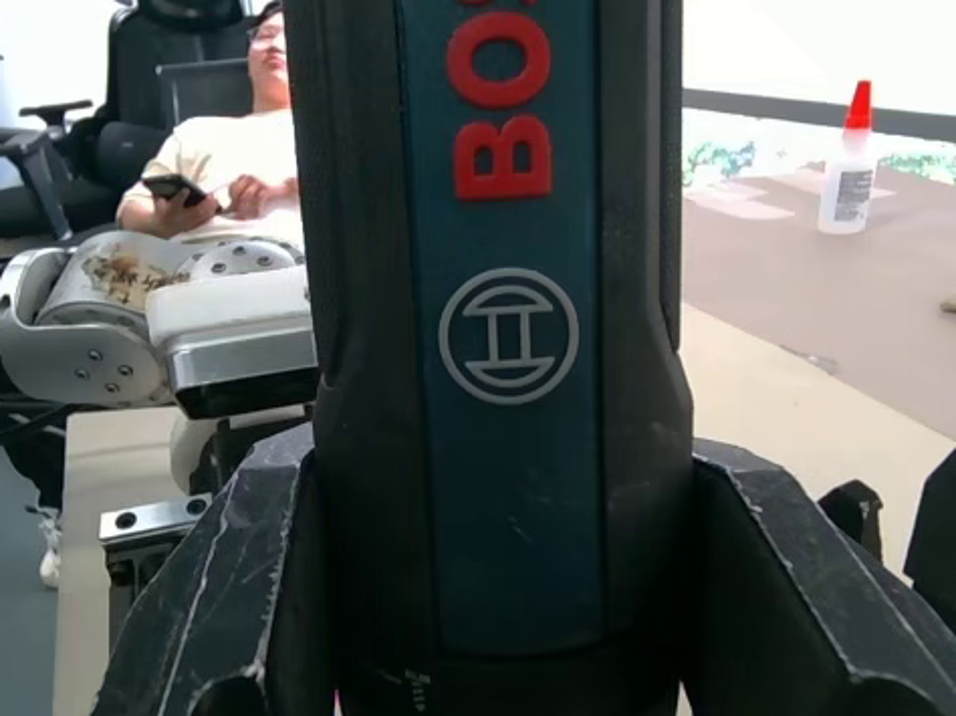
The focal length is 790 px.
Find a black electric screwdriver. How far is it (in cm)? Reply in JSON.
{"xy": [487, 29], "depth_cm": 6.2}
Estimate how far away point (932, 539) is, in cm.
16.0
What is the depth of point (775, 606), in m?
0.062
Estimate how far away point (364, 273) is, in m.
0.067
